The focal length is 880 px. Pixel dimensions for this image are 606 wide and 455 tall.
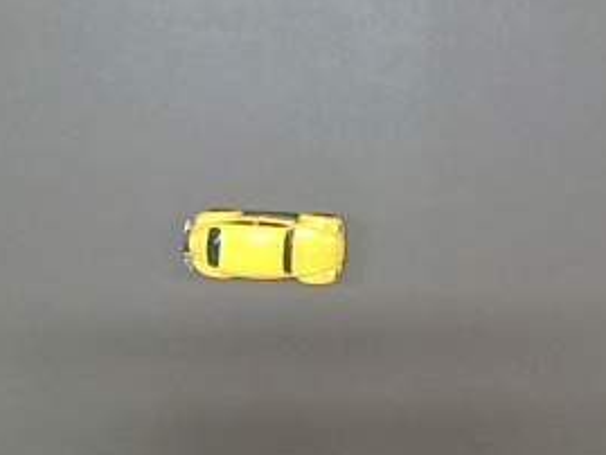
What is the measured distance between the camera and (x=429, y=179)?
2.006 feet

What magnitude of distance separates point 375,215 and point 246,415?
17.0cm

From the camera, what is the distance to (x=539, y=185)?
0.610m

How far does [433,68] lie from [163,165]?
0.658ft

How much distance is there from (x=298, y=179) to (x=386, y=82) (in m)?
0.091

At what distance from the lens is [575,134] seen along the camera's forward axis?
0.605 m

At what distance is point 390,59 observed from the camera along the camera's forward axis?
23.75 inches

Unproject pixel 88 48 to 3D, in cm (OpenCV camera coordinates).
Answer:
(-14.7, -12.4, 60.8)

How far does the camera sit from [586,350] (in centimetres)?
62.1

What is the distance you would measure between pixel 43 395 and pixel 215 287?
14.4 centimetres

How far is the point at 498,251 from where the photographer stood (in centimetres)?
61.6

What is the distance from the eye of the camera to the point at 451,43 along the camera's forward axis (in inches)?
23.65

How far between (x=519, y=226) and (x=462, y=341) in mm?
91

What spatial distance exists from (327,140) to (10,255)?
0.236 meters

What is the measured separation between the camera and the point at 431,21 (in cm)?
60.0

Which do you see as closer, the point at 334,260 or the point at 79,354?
the point at 334,260

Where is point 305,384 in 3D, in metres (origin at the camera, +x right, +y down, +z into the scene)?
(0.003, 0.111, 0.629)

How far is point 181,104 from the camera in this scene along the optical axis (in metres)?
0.611

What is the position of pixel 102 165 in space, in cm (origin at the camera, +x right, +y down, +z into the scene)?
(-13.9, -4.4, 61.7)
